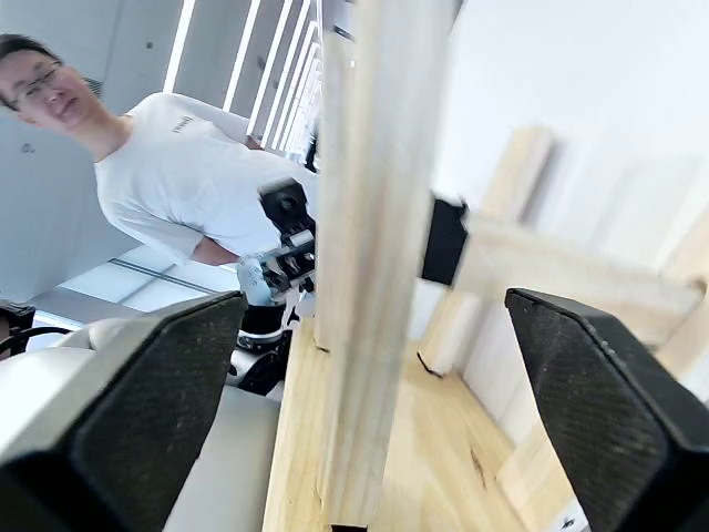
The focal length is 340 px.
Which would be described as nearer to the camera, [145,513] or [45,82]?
[145,513]

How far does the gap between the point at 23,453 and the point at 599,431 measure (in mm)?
84

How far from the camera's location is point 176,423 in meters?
0.065

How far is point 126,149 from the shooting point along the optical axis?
0.836m

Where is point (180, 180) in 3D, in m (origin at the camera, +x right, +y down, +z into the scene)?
(-0.478, -0.257, 0.854)

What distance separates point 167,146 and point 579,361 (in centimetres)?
101.9

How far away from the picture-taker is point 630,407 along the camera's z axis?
0.054m

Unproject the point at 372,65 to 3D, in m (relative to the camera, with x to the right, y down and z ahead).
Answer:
(0.001, -0.055, 0.086)

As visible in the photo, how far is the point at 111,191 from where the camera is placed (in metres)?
0.845

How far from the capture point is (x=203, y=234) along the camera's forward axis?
902mm

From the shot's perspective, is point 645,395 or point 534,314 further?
point 534,314

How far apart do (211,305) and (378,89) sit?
0.227 ft

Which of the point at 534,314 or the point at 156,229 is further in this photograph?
the point at 156,229

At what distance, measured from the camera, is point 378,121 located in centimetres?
8.8

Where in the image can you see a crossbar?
(575,273)

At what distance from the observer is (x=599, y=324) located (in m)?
0.067

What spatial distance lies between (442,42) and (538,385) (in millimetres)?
87

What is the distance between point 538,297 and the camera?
0.291ft
